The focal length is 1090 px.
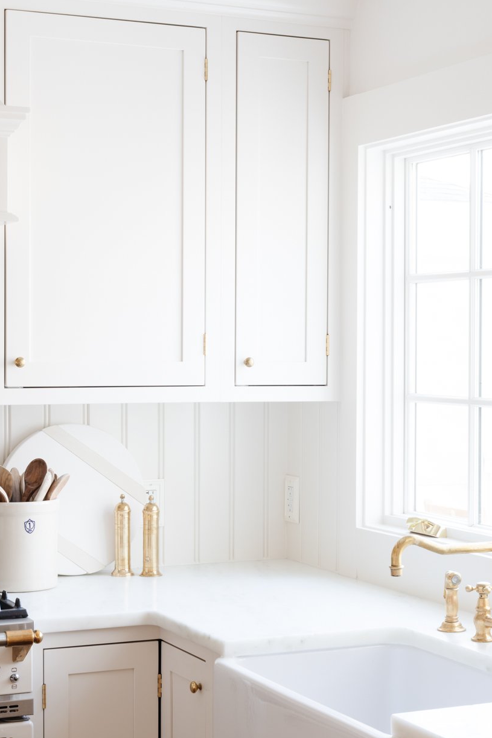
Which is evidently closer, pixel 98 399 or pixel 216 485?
pixel 98 399

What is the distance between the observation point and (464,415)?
2.76 m

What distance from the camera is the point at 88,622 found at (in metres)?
2.52

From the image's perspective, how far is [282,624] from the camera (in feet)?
8.04

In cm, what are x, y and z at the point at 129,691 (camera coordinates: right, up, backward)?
(-28, -76, -258)

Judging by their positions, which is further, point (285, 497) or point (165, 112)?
point (285, 497)

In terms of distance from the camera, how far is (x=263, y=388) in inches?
116

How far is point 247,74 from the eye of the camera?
2.91 meters

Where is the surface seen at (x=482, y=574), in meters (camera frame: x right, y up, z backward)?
(0.55, -0.47, -2.50)

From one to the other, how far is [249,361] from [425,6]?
100 cm

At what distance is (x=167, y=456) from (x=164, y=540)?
0.24m

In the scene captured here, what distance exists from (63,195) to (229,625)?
113cm

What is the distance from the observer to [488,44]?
2.49 m

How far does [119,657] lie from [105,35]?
1524 mm

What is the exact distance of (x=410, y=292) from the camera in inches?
117

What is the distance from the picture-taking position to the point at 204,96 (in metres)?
2.87

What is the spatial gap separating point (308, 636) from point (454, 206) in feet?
3.79

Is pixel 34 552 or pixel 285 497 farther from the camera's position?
pixel 285 497

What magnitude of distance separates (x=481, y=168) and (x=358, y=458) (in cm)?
84

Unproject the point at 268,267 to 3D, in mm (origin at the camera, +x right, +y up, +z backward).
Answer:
(61, 272, -2953)

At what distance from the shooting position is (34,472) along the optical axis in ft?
9.35
